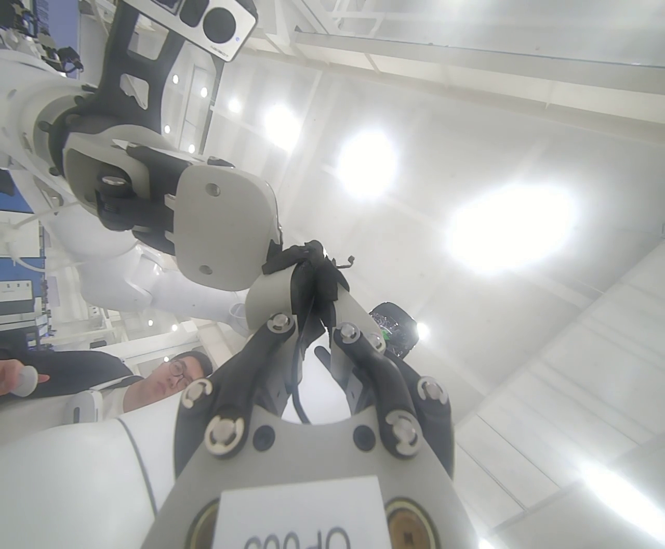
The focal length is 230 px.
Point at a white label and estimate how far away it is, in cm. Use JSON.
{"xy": [343, 513], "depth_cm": 4.9}
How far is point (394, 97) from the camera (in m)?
4.404
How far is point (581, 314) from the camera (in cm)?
391.1
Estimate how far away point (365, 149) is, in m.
4.720
